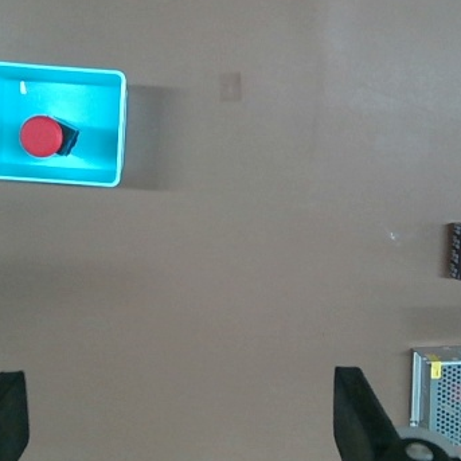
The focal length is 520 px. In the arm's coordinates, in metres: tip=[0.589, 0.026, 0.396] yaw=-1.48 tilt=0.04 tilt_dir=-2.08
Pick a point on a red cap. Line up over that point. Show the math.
Red cap: at (40, 131)
Where the gripper would land: (194, 200)
Offset right in the picture: about -0.138 m
Offset up in the picture: about 0.078 m
Picture right, in the arm's axes = (cos(yaw), sin(yaw)) = (cos(-1.48), sin(-1.48)) = (0.091, -0.996)
Picture up, in the arm's axes = (-sin(yaw), cos(yaw)) = (0.996, 0.091)
Move = offset right * picture right + offset up * picture up = -0.138 * (0.091, -0.996) + 0.078 * (0.996, 0.091) = (0.065, 0.145) m
New position = tip + move = (0.589, 0.026) + (0.065, 0.145) = (0.654, 0.171) m
Distance to move = sqrt(0.065^2 + 0.145^2) = 0.159 m
Lined up to begin with (within 0.02 m)? 0.159 >= 0.02, so no
